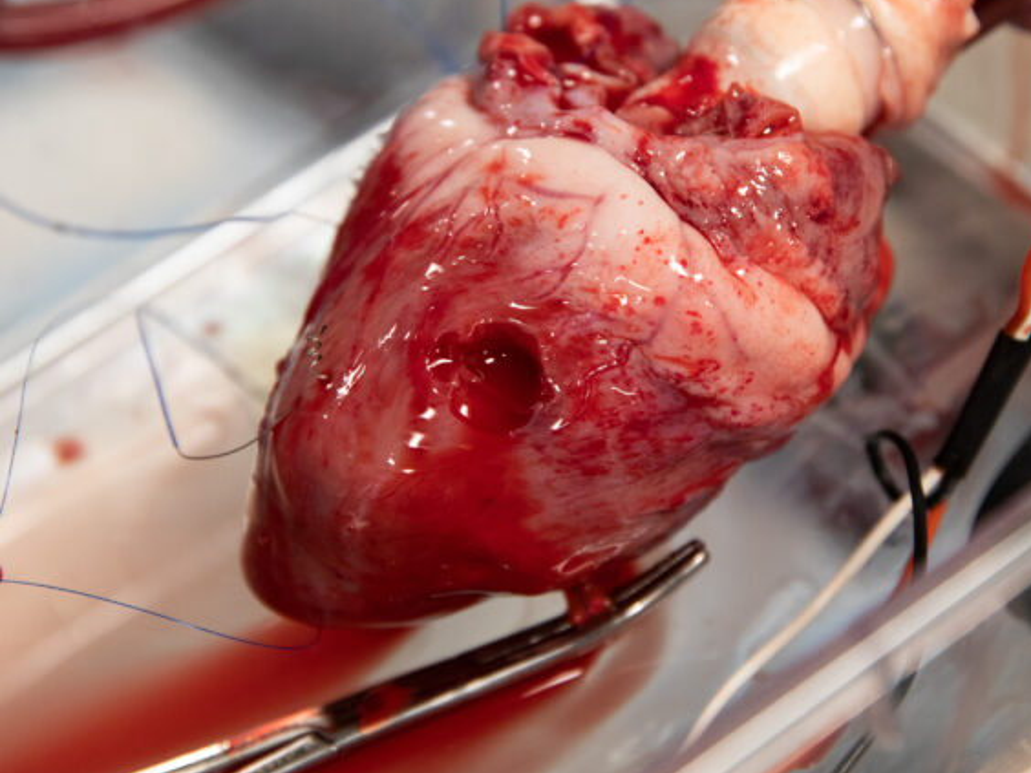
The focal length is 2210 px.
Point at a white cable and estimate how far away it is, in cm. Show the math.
Position in the image: (814, 605)
Opposite edges: (682, 744), (938, 470)
Apparent size = sqrt((938 - 682)^2 + (744 - 470)^2) = 375 px
True size: about 7.2 cm
Distance from the camera = focal length * true size / apparent size = 2210 * 7.2 / 375 = 42.4 cm
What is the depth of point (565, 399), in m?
0.375
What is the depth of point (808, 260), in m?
0.389
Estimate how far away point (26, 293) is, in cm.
56.5
